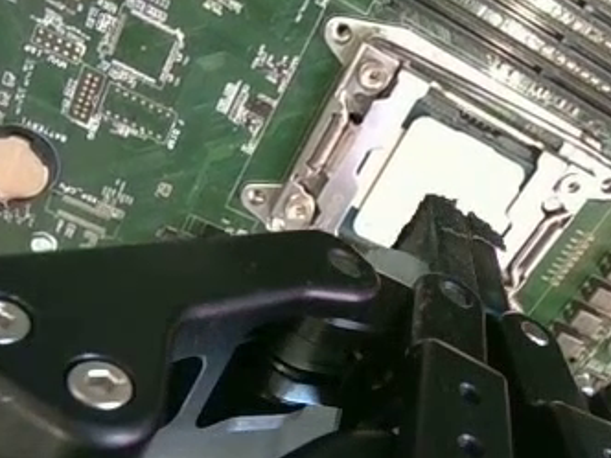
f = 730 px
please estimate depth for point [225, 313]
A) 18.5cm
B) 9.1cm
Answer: B
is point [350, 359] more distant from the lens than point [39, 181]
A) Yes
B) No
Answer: B
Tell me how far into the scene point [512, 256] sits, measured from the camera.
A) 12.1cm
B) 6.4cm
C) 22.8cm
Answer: C
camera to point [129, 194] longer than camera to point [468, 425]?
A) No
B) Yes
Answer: B
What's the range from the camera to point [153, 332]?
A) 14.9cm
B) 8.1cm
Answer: B
